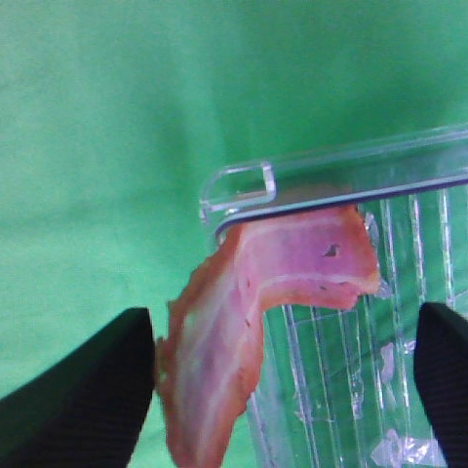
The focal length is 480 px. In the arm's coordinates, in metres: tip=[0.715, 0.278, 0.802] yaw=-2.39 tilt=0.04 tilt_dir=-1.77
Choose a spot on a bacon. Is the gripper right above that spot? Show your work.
Bacon: at (311, 257)
Going straight down, the gripper lands at: (274, 239)
Error right in the image ≈ 0.014 m
Error up in the image ≈ -0.009 m
Image right, in the arm's axes = (cos(yaw), sin(yaw)) = (cos(-2.39), sin(-2.39)) = (-0.731, -0.683)
Image up, in the arm's axes = (-sin(yaw), cos(yaw)) = (0.683, -0.731)
Move = error right × image right + error up × image up = 0.014 × (-0.731, -0.683) + (-0.009) × (0.683, -0.731) = (-0.016, -0.003) m
Goal = tip + move = (0.715, 0.278) + (-0.016, -0.003) = (0.699, 0.275) m
Distance to move = √((-0.016)² + (-0.003)²) = 0.016 m
Lined up (within 0.02 m)? 0.016 < 0.02, so yes
